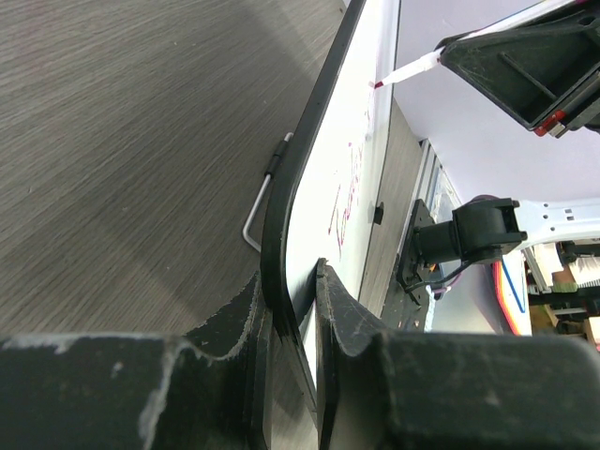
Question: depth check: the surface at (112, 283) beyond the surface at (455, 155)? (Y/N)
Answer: N.

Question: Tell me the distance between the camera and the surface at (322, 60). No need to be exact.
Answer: Looks like 529 mm.

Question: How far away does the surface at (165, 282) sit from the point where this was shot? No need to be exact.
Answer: Depth: 259 mm.

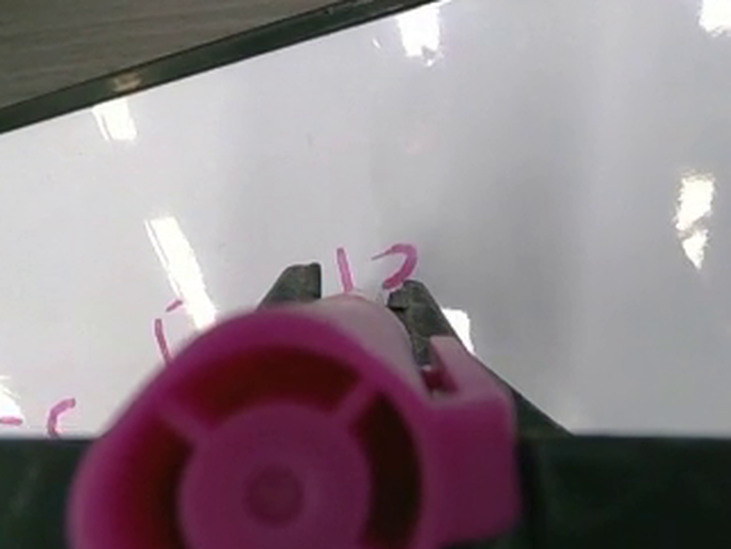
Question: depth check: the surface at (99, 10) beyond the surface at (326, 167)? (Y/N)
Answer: Y.

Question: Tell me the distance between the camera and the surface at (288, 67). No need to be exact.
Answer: Looks like 182 mm.

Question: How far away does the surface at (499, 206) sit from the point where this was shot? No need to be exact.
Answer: Depth: 182 mm.

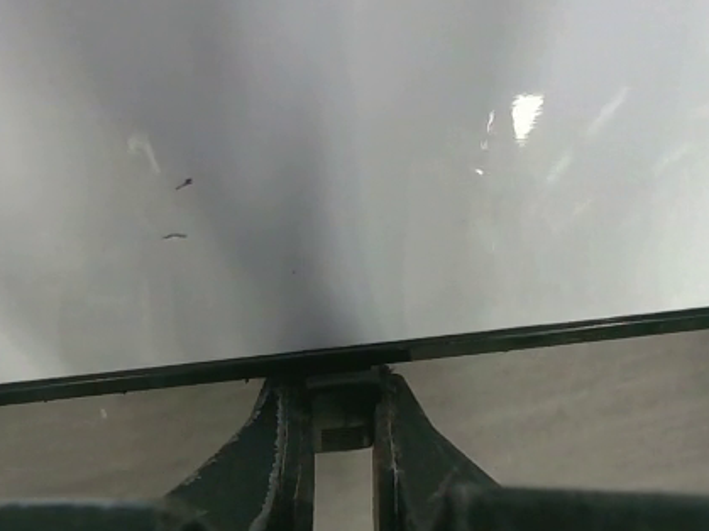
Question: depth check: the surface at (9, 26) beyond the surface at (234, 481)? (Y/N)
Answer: Y.

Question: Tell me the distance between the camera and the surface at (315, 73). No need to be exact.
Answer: Looks like 124 mm.

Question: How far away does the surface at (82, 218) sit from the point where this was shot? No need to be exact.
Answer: Depth: 125 mm.

